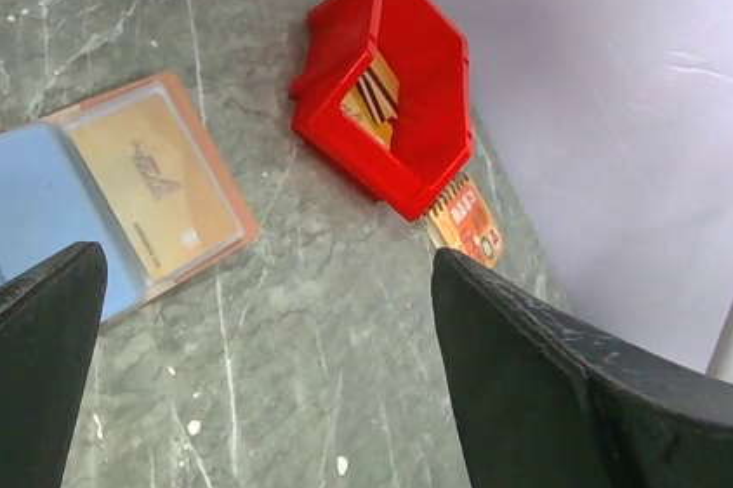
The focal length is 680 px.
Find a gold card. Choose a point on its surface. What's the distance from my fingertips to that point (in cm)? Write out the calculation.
Where the fingertips would meet: pixel (278, 262), depth: about 14.9 cm
Gold card: pixel (157, 181), depth: about 33.8 cm
Forward = object depth - fingertip depth = 33.8 - 14.9 = 18.9 cm
Right of the fingertips: about -5.9 cm
Down from the fingertips: about -1.6 cm
Distance = sqrt(forward^2 + right^2 + down^2) = sqrt(18.9^2 + (-5.9)^2 + (-1.6)^2) = 19.9 cm
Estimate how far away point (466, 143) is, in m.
0.496
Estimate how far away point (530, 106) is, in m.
0.756
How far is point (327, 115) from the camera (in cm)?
45.1
